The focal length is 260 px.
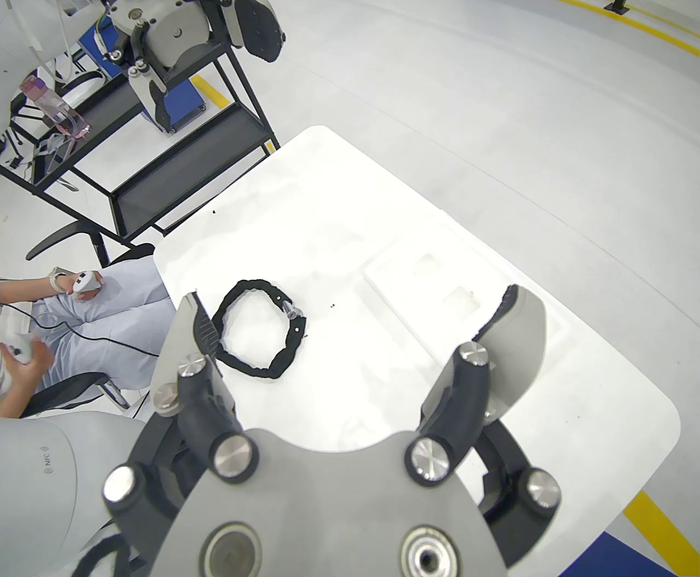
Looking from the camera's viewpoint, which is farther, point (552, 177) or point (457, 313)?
point (552, 177)

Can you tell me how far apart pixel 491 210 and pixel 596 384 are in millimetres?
932

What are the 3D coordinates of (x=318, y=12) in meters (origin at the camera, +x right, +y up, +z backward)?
(-0.192, 2.358, -2.165)

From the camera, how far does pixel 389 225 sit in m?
0.573

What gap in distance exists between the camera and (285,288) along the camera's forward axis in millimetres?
568

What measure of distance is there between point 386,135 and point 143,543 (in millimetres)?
1667

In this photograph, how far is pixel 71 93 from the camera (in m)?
1.952

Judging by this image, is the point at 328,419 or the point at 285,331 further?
the point at 285,331

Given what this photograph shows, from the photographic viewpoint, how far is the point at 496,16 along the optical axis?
1669 mm

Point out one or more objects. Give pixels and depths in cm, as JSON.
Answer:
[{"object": "black shelf cart", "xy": [168, 155], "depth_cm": 121.4}]

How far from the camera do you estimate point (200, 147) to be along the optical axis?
1.174m

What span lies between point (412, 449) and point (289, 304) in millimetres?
484

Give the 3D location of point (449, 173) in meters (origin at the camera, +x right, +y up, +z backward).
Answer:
(0.534, 0.514, -1.265)

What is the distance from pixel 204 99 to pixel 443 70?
1817 millimetres

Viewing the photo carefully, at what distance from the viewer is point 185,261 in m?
0.659

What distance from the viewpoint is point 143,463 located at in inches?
2.75

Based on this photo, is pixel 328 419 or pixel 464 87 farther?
pixel 464 87

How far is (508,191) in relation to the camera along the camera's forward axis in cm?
116.1
